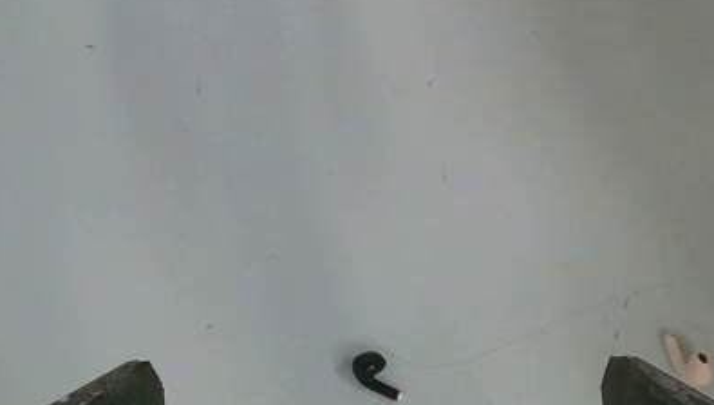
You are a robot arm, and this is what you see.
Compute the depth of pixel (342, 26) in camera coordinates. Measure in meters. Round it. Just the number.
0.53

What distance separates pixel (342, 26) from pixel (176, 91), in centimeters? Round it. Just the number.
12

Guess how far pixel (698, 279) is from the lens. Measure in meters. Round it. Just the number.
0.41

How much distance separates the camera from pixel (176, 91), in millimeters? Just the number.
525

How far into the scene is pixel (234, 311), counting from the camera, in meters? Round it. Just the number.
0.44

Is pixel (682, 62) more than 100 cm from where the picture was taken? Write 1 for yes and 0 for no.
0

